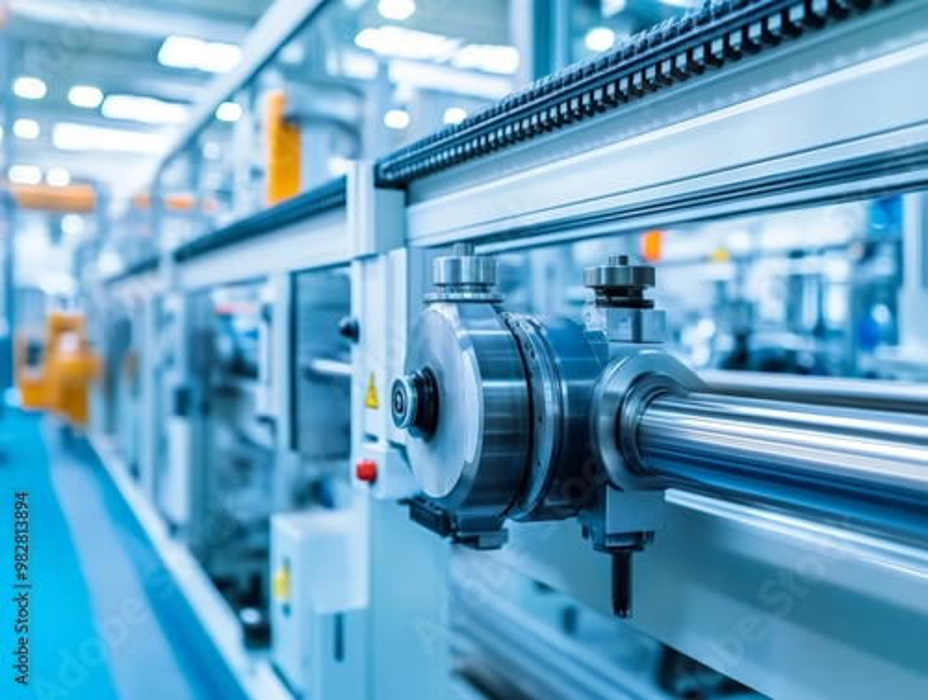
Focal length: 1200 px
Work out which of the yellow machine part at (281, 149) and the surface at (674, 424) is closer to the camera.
surface at (674, 424)
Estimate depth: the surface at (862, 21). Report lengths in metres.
2.14
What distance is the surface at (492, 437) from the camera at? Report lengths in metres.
2.43
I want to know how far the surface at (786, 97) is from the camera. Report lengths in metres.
2.22
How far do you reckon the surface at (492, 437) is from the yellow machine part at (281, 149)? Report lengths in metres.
2.31
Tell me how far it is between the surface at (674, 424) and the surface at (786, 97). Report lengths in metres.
0.64
